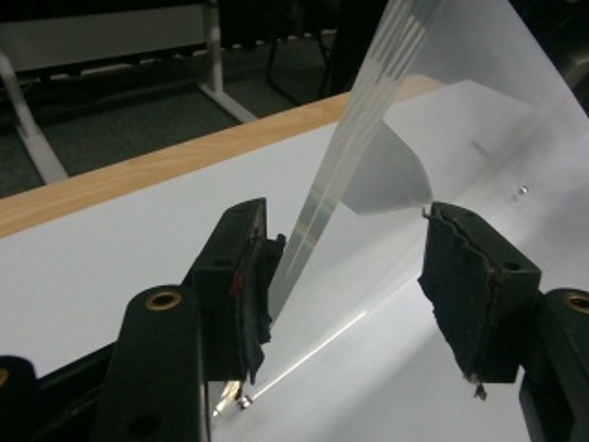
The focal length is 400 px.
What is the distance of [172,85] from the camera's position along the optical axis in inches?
79.94

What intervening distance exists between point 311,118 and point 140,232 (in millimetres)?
274

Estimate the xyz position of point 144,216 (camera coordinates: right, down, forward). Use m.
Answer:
(-0.116, -0.004, 0.316)

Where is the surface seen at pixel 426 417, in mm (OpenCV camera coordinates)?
(71, 105, 210)

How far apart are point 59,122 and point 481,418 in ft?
6.225

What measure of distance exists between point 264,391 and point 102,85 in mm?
2104

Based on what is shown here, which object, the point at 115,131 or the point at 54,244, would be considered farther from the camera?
the point at 115,131

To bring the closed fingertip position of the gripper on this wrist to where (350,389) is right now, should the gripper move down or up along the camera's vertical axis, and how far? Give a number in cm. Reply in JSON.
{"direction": "down", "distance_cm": 9.1}

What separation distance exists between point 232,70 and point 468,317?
2.338 metres

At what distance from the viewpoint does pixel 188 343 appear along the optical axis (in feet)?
0.205

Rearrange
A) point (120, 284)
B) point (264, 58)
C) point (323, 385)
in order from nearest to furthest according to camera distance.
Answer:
point (323, 385) < point (120, 284) < point (264, 58)

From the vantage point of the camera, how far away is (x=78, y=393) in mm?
66

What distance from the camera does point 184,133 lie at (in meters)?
1.688

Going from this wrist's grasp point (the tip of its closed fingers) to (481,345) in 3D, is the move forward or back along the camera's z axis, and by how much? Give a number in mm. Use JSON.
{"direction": "back", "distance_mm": 34}

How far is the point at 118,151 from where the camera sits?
1.552 metres

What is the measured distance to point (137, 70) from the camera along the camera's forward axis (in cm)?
212.5

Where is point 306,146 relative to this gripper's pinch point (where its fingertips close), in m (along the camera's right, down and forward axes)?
(-0.002, -0.079, 0.301)

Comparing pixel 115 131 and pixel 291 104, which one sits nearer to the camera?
pixel 115 131

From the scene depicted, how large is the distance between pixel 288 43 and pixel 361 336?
2.706m

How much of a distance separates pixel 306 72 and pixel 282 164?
2066 millimetres

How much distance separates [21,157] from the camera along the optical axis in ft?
4.858

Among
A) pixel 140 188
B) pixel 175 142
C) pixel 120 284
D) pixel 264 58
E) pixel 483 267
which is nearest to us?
pixel 483 267

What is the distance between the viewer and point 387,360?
0.767 feet

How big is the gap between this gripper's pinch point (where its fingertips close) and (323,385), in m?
0.141

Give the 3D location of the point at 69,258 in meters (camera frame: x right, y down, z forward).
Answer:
(-0.154, 0.026, 0.280)

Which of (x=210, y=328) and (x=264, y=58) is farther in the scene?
(x=264, y=58)

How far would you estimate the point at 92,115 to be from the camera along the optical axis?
69.05 inches
